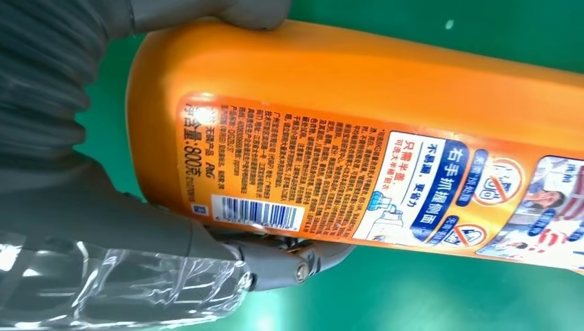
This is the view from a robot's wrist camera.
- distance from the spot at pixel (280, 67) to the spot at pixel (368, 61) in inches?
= 1.0
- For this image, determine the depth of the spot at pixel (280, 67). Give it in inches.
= 3.2
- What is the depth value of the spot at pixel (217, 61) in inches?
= 3.1
